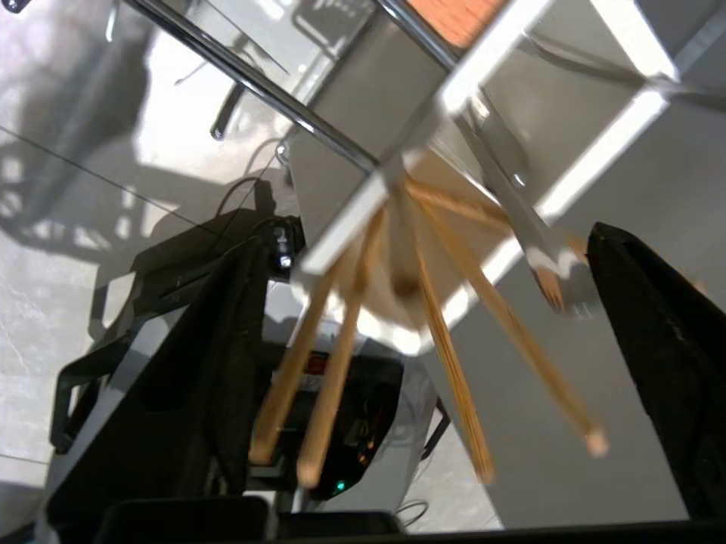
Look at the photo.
Prompt: Report the depth value at the spot at (108, 305). Tell me briefly.
Response: In this image, the depth of the spot at (108, 305) is roughly 86.6 cm.

Prompt: Judging from the image, how far is the spot at (200, 109) from the spot at (178, 121)? Tell me briefly.
Response: The distance of the spot at (200, 109) from the spot at (178, 121) is about 3.5 cm.

Prompt: How far apart, point to point, are the spot at (241, 224) and the spot at (364, 205)? Tell me briefly.
Response: Straight-line distance, the spot at (241, 224) to the spot at (364, 205): 69.2 cm.

Prompt: From the viewpoint of this shot, is the spot at (434, 477) under 300 cm away?
Response: Yes

Prompt: From the camera, how far is the spot at (364, 205)? Tell me briefly.
Response: The depth of the spot at (364, 205) is 18.0 cm.

